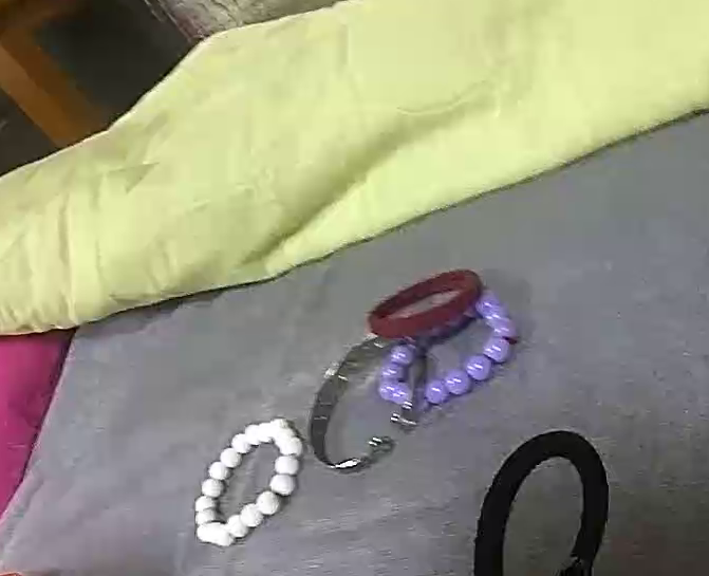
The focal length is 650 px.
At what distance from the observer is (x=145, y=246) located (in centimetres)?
43.2

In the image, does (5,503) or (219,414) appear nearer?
(219,414)

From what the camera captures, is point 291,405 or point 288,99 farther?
point 288,99

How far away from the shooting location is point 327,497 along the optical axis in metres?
0.241

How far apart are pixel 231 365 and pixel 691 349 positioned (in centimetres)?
26.5

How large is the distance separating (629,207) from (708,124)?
0.069 metres

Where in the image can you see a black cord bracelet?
[546, 503]

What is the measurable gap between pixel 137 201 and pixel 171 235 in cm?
4.1

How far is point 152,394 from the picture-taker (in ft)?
1.408

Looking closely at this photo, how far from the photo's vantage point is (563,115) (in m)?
0.315

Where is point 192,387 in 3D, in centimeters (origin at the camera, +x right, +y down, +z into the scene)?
(-10.1, 5.6, 39.4)

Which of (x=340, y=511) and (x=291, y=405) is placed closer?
(x=340, y=511)

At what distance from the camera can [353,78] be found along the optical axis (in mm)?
372

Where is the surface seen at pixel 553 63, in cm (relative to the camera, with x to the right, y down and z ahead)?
(9.6, -12.5, 32.4)

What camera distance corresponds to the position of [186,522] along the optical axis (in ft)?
0.982

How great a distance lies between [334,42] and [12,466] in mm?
446

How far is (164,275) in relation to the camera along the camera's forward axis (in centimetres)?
44.1

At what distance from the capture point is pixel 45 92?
87.2 cm
